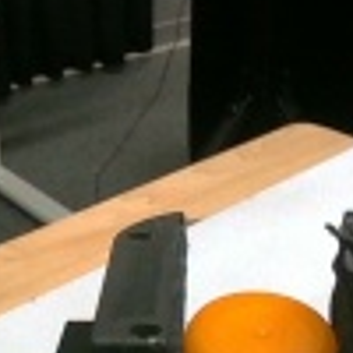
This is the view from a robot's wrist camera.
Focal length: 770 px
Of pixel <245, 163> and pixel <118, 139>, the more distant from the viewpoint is pixel <118, 139>.
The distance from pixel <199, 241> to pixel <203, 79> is 1.2 m.
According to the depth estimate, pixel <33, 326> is 0.4 m from the camera.
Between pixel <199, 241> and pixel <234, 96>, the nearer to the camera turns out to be pixel <199, 241>.
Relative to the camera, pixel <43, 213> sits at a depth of 1.8 m.
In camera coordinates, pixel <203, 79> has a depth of 1.7 m.
